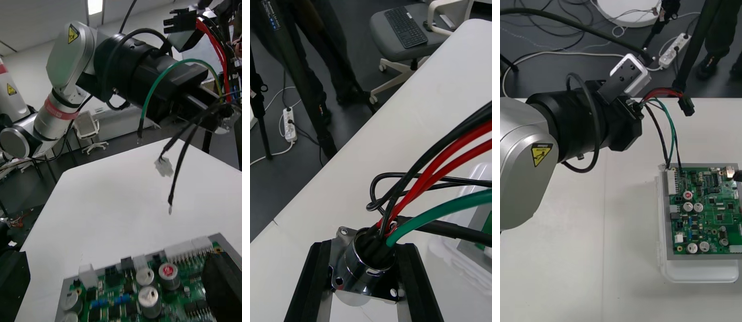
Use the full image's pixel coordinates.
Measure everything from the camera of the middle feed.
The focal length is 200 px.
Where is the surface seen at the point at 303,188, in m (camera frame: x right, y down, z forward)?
(-0.136, 0.059, 0.413)

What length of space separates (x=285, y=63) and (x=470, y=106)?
0.483 metres

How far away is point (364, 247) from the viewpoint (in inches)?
3.59

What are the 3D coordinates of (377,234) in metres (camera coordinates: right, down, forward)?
(0.004, 0.034, 0.090)

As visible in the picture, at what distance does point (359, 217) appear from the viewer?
1.215 ft

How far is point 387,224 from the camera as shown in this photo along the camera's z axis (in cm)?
8.8

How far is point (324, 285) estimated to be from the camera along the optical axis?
76 mm

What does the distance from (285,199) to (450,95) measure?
106.8cm

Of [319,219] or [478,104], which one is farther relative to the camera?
[478,104]

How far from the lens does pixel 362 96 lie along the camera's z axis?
3.889ft

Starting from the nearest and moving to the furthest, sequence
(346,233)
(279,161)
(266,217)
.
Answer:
(346,233) < (266,217) < (279,161)

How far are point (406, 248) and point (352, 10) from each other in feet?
9.334

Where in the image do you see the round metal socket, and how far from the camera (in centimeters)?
(358, 274), 9.1 centimeters

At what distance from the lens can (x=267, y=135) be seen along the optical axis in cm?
144.2

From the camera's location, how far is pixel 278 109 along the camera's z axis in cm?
156.9

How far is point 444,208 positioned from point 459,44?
2.310 feet

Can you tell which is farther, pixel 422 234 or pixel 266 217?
pixel 266 217

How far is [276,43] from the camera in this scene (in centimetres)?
47.6
